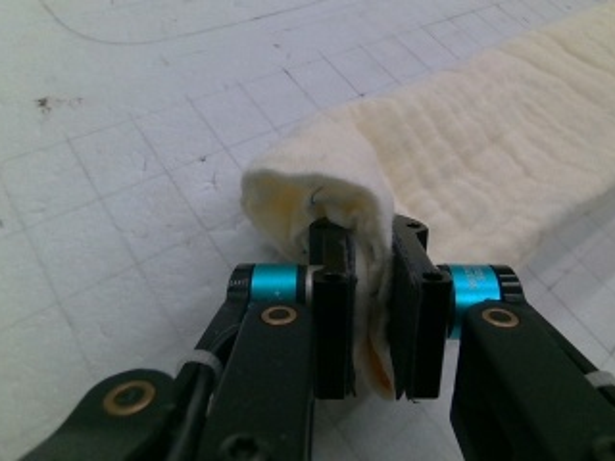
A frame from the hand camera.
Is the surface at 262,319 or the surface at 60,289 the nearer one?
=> For the surface at 262,319 versus the surface at 60,289, closer to the camera is the surface at 262,319.
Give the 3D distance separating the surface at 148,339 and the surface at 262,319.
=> distance from the surface at 148,339 to the surface at 262,319 is roughly 4.7 cm
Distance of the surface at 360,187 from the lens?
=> The distance between the lens and the surface at 360,187 is 8.6 cm.
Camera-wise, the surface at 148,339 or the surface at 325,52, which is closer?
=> The nearer to the camera, of the surface at 148,339 and the surface at 325,52, is the surface at 148,339.
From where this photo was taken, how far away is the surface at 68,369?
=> The range from the camera to the surface at 68,369 is 9.5 cm.
